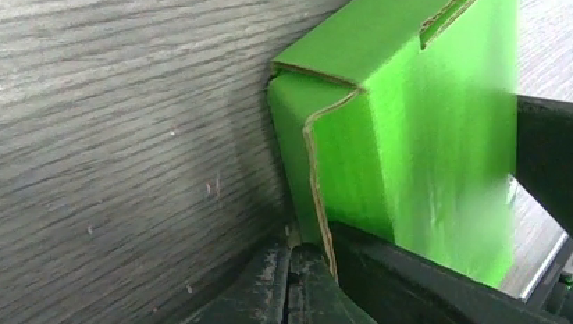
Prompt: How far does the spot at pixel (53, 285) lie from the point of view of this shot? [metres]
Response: 0.100 metres

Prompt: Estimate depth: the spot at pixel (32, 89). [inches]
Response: 3.5 inches

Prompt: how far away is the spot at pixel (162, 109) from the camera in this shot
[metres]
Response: 0.111 metres

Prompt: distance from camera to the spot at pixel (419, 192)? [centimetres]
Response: 14.8 centimetres

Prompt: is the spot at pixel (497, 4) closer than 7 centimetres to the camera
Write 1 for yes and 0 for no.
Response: 0

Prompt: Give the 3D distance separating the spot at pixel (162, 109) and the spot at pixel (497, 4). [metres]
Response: 0.098 metres

